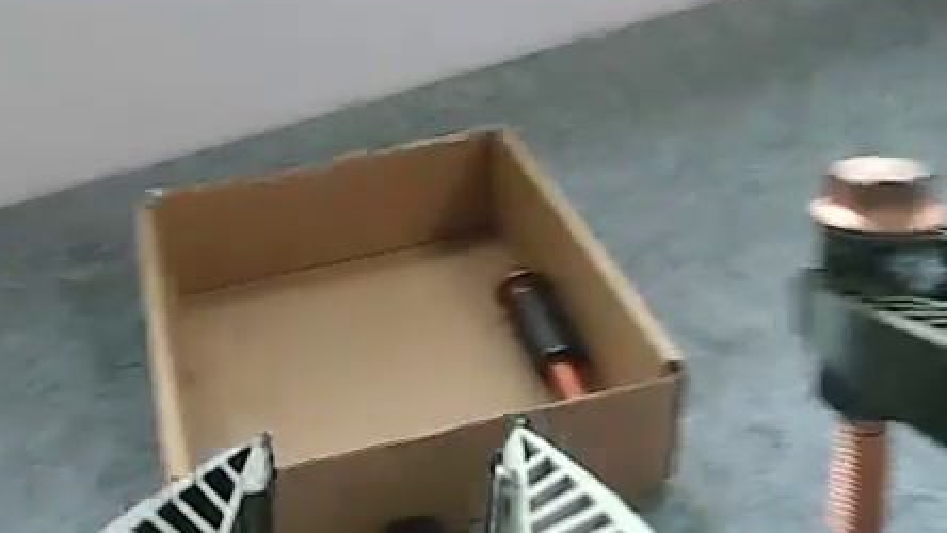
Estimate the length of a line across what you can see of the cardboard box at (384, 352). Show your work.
Physical size ≈ 15.1 cm
Opposite edges: (155, 398), (640, 302)
Size in the image = √((640 − 155)² + (398 − 302)²) = 494 px
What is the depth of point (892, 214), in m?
0.162
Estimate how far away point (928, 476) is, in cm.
29.5
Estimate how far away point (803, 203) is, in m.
0.407
